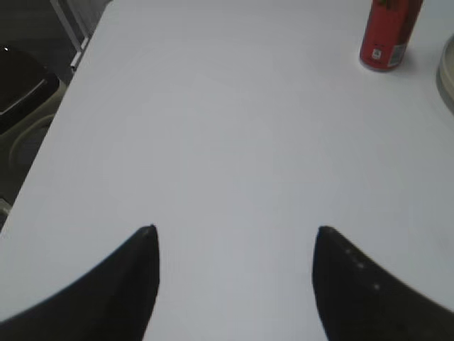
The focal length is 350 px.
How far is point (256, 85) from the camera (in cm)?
46.8
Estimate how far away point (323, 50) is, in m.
0.494
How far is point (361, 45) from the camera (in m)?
0.465
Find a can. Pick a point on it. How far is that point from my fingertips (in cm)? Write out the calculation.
Where the fingertips would meet: at (233, 250), depth ≈ 12.0 cm
Can: at (389, 34), depth ≈ 42.3 cm
Ahead = object depth − fingertip depth = 42.3 − 12.0 = 30.3 cm
Right of the fingertips ≈ 19.3 cm
Down from the fingertips ≈ -18.1 cm
Total distance = √(ahead² + right² + down²) = √(30.3² + 19.3² + (-18.1)²) = 40.2 cm
